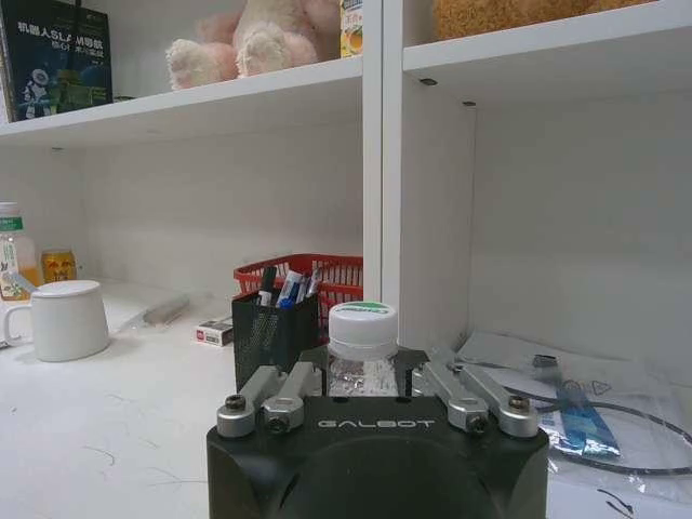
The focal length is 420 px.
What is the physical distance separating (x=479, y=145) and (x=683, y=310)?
30.5 cm

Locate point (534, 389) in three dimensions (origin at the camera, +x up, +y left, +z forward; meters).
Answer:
(-0.120, -0.184, 0.398)

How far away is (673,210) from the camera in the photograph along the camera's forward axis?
46.2cm

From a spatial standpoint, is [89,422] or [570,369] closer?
[89,422]

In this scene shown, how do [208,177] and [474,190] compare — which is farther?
[208,177]

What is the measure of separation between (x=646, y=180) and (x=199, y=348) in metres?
0.608

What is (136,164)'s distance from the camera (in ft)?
3.134

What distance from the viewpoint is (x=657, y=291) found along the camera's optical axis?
1.583ft

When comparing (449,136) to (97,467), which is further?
(449,136)

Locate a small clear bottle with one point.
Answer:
(363,348)

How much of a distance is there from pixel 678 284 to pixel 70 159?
1.246 meters

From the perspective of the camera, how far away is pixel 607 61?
32.8cm

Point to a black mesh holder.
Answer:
(275,330)

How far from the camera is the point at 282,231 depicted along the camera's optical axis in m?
0.760

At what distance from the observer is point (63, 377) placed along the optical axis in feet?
1.738

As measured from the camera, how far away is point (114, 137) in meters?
0.810

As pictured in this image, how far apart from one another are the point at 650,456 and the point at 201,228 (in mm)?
791

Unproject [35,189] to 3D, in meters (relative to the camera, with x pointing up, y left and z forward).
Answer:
(0.173, 0.726, 1.000)

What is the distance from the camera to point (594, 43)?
11.29 inches
